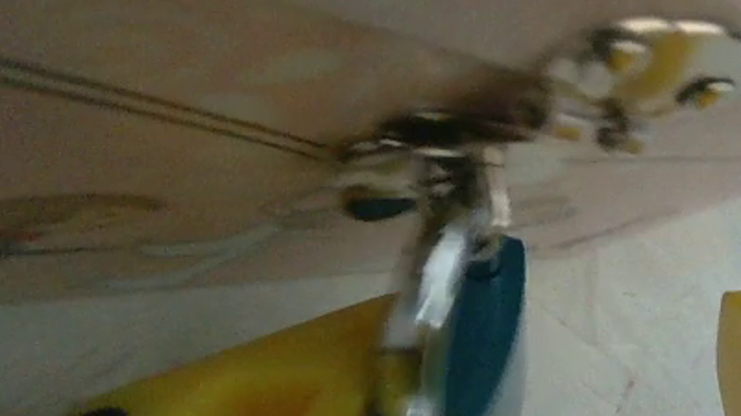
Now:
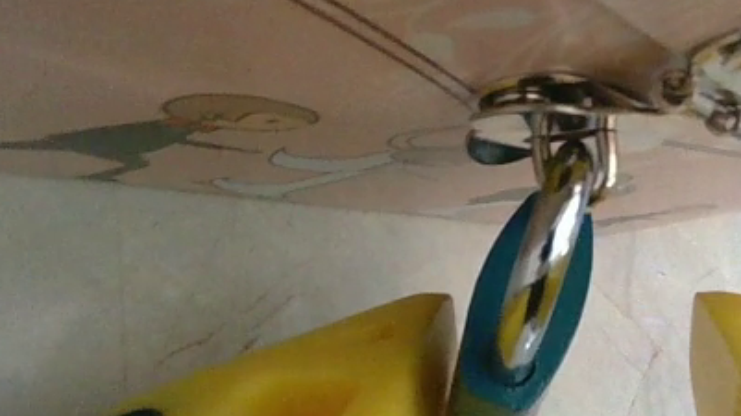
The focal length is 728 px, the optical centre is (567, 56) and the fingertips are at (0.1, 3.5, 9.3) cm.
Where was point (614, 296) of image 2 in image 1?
[574, 324]
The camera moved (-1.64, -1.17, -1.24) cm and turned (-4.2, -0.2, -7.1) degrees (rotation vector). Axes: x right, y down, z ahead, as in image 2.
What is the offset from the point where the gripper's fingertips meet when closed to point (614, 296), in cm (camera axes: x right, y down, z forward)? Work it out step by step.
Same point in image 1: (574, 324)
Lens distortion: small
Without the rotation = (574, 324) rotated by (4.2, 0.2, 7.1) degrees = (547, 264)
Parallax in x = 547 - 614 = -67 px
Pixels from centre = 547 - 567 = -20 px
Depth = (focal length * move right - pixels from centre * move ahead) / parallax = (728 * (-1.64) - (-20) * (-1.24)) / (-67) = (-1193.92 - 24.8) / (-67) = -1218.72 / (-67) = 18.2 cm
Right of the camera = (x - centre x) * depth / focal length = (614 - 567) * 18.2 / 728 = 1.2 cm
Down from the camera = (y - centre y) * depth / focal length = (296 - 56) * 18.2 / 728 = 6.0 cm
Offset = (right, down, depth) - fingertips = (1.2, 6.0, 18.2) - (0.1, 3.5, 9.3) = (1.1, 2.5, 8.9) cm
If I closed now, would that point be between the fingertips? no
